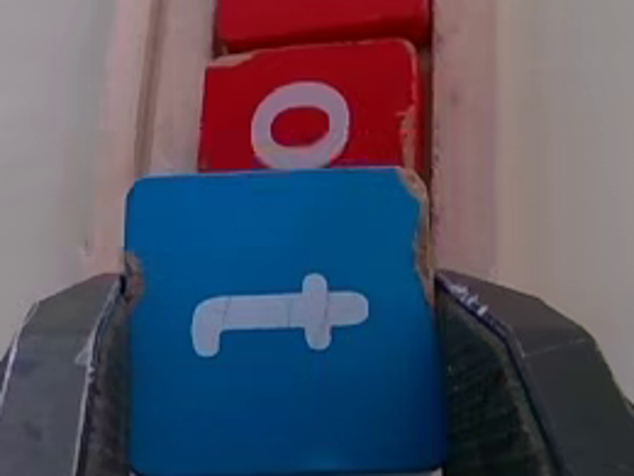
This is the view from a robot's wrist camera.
The actual distance between the point at (142, 142) and the point at (288, 57) is close to 0.03 m.
The 3D distance between the point at (18, 8) and the point at (342, 465) comes to 0.11 m.
The Euclidean distance from the point at (108, 391) to the point at (76, 81) measures 0.09 m.
In camera coordinates, the point at (142, 142) has a depth of 0.15 m.
As far as I can tell, the point at (288, 57) is 0.14 m from the camera.
The point at (76, 81) sits 0.16 m from the camera.
The additional distance from the camera to the point at (18, 8), beyond the point at (342, 465), is 0.08 m.
Between the point at (20, 81) and the point at (108, 391), the object deeper in the scene is the point at (20, 81).
